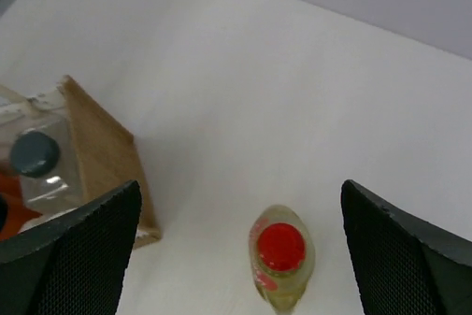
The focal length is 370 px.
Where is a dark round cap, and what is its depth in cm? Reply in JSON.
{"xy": [35, 150], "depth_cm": 28.3}
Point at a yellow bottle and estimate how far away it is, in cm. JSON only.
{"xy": [280, 246], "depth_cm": 21.9}
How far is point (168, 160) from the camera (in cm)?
46.6
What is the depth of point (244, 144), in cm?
46.5
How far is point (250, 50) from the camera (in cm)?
51.9
